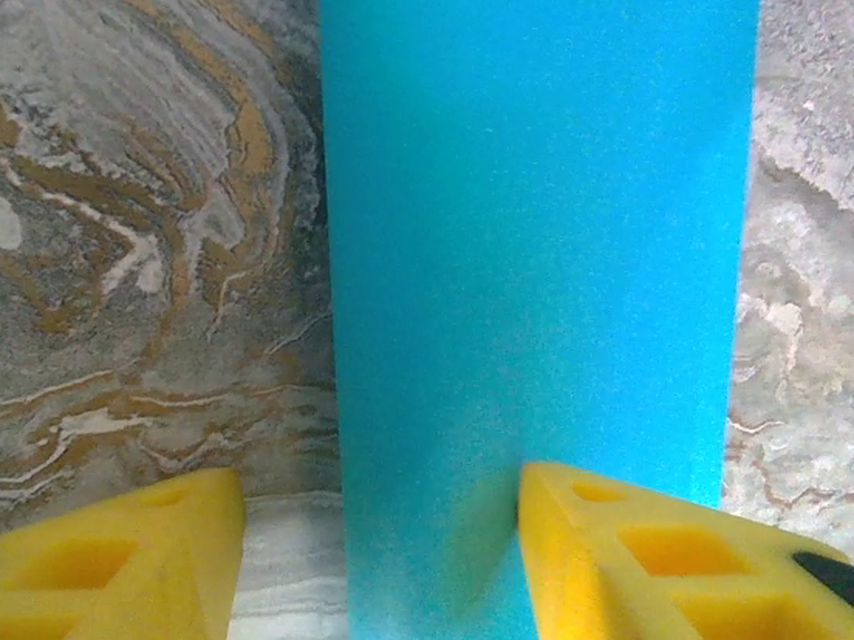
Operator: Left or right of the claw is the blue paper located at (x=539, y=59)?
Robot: right
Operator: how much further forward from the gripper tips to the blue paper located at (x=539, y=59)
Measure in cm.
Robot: 3.5
